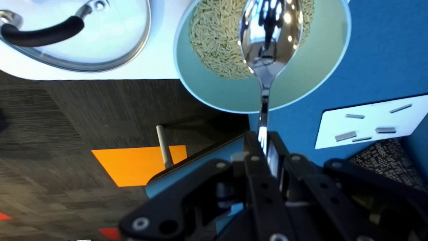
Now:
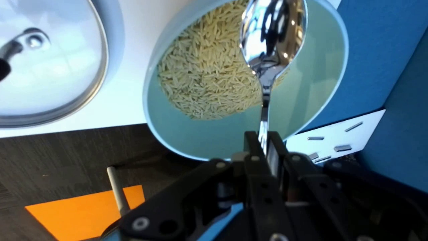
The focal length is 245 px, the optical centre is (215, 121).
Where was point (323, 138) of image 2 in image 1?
[363, 116]
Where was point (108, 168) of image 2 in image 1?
[157, 126]
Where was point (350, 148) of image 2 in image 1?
[394, 131]
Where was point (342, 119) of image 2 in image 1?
[388, 99]
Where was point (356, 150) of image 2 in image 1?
[403, 135]
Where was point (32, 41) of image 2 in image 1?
[98, 5]
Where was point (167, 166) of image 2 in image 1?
[208, 131]
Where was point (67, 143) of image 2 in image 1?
[125, 99]
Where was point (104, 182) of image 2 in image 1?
[153, 139]
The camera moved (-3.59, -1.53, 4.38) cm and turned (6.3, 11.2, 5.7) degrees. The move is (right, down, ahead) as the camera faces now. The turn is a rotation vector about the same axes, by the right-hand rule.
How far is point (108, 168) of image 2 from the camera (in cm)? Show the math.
Same point in image 1: (157, 126)
Lens distortion: small
Without the rotation = (157, 126) rotated by (-6.3, -11.2, -5.7) degrees = (105, 163)
Parallax in y = 163 − 168 = -5 px, too small to triangulate
Depth ≈ 121.4 cm
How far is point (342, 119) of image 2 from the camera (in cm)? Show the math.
Same point in image 1: (388, 99)
Lens distortion: small
Without the rotation = (388, 99) rotated by (-6.3, -11.2, -5.7) degrees = (322, 114)
Parallax in x = 322 − 342 = -20 px
Pixels from centre = 322 − 215 = 107 px
Depth = (focal length × move right − pixels from centre × move ahead) / parallax = (245 × (-3.59) − 107 × 4.38) / (-20) = (-879.55 − 468.66) / (-20) = -1348.21 / (-20) = 67.4 cm
